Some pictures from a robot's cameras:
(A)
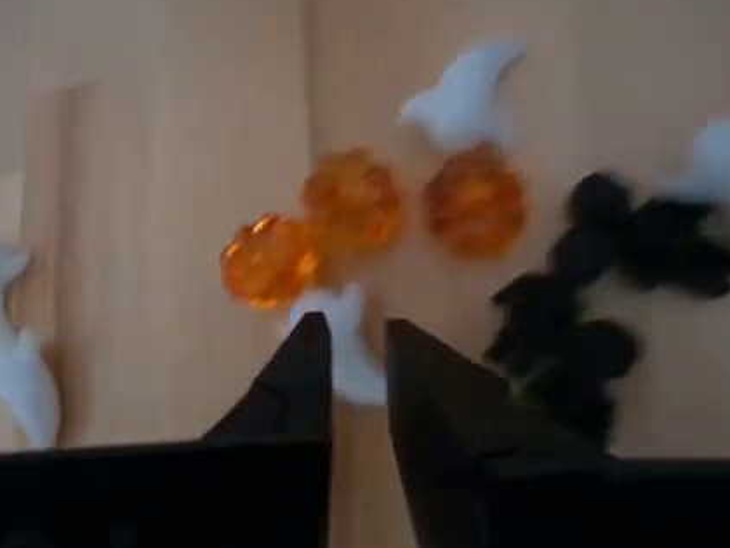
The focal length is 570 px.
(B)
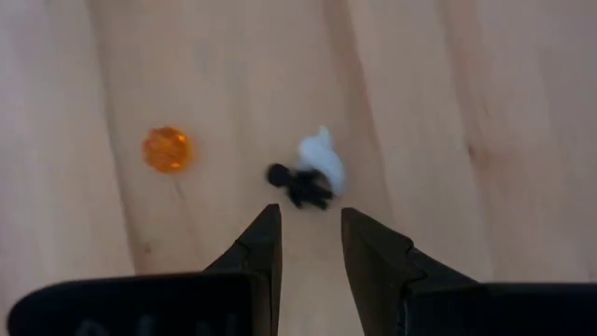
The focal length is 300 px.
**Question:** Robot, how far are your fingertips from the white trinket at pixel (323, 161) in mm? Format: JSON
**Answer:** {"value_mm": 52}

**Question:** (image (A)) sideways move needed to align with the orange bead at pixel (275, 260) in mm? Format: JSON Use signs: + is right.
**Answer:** {"right_mm": -24}

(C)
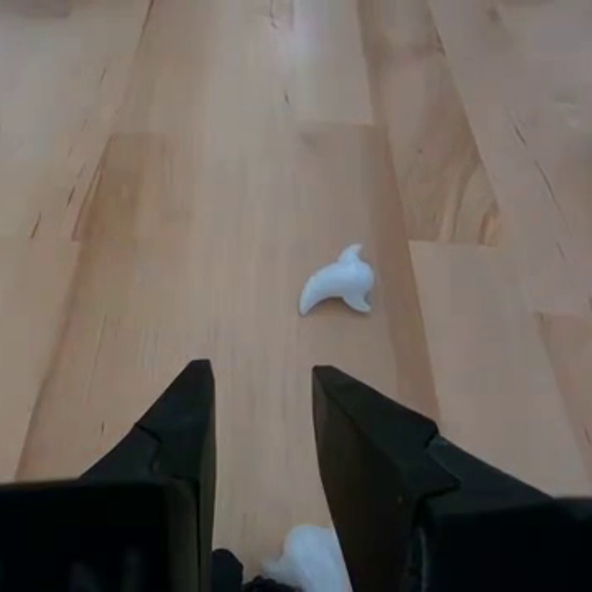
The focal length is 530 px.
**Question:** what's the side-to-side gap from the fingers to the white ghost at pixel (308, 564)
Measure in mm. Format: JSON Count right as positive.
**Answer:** {"right_mm": 8}

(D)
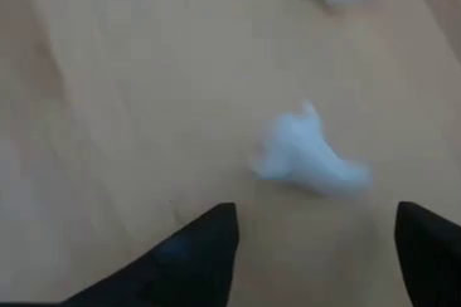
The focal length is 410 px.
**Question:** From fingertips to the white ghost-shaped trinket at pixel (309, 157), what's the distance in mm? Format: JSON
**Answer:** {"value_mm": 17}

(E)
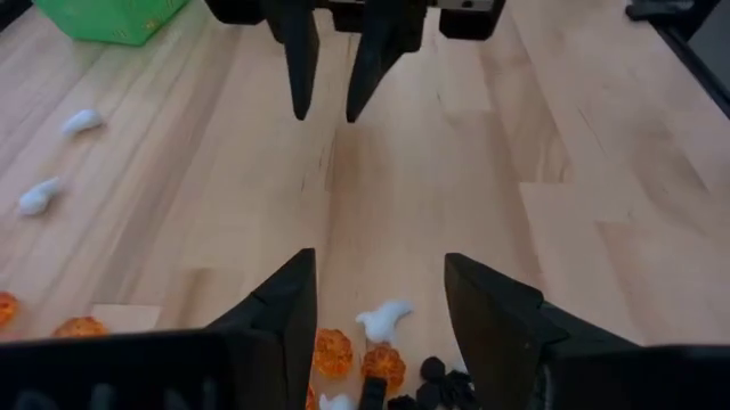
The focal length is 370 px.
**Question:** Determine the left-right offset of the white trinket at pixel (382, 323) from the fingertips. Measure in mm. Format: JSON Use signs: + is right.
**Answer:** {"right_mm": -2}

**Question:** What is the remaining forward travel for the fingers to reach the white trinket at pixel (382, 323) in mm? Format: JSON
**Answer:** {"value_mm": 72}

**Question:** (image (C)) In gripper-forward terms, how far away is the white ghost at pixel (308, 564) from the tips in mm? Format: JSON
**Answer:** {"value_mm": 17}

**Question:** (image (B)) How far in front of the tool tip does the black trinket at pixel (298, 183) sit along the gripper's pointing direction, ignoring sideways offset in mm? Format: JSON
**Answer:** {"value_mm": 43}

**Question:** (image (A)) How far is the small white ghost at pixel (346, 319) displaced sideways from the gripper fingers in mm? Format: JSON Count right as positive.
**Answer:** {"right_mm": -8}

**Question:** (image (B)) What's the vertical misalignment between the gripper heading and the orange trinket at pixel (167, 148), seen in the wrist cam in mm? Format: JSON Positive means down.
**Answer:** {"down_mm": -13}

